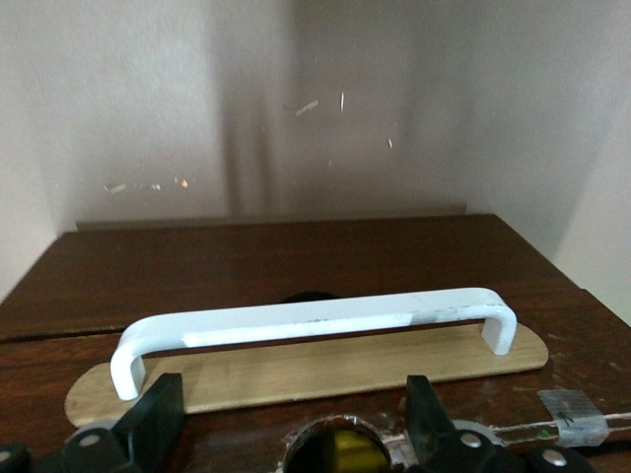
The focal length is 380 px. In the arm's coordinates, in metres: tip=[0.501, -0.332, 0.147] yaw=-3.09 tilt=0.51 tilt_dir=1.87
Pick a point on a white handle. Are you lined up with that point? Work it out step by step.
White handle: at (358, 314)
Where the gripper would land: (294, 385)
Error right in the image: about 0.028 m
Error up in the image: about 0.033 m
Image right, in the arm's axes = (cos(yaw), sin(yaw)) = (cos(-3.09), sin(-3.09)) = (-0.999, -0.052)
Image up, in the arm's axes = (-sin(yaw), cos(yaw)) = (0.052, -0.999)
Move = error right * image right + error up * image up = 0.028 * (-0.999, -0.052) + 0.033 * (0.052, -0.999) = (-0.026, -0.034) m
Target = tip + move = (0.501, -0.332) + (-0.026, -0.034) = (0.475, -0.366) m
Length of the move = sqrt((-0.026)^2 + (-0.034)^2) = 0.043 m
Lined up (within 0.02 m)? 0.043 >= 0.02, so no
